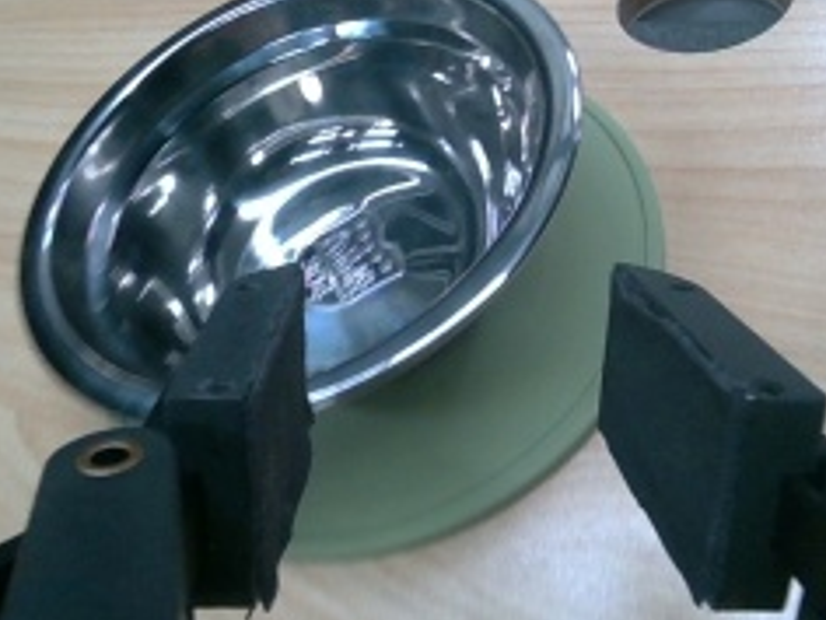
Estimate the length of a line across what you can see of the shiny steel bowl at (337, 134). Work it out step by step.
Real size ~ 13.3 cm
Edge pixels: (42, 349), (561, 37)
Size in pixels = sqrt((561 - 42)**2 + (349 - 37)**2) = 606 px
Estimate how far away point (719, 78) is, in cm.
21.0
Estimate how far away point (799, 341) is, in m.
0.162
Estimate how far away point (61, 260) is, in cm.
18.7
